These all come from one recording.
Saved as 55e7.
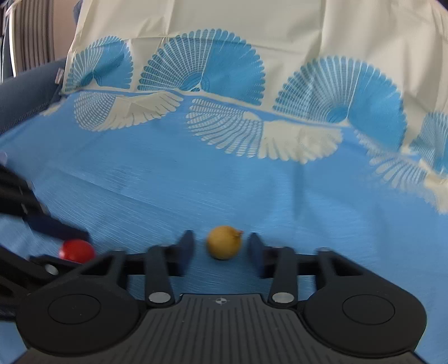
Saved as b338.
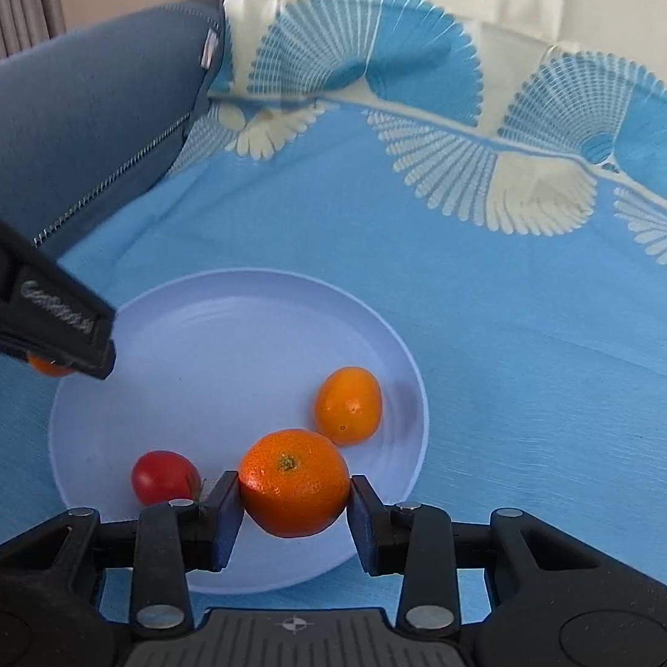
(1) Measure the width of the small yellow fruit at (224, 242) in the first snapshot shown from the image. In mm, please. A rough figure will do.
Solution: 26 mm
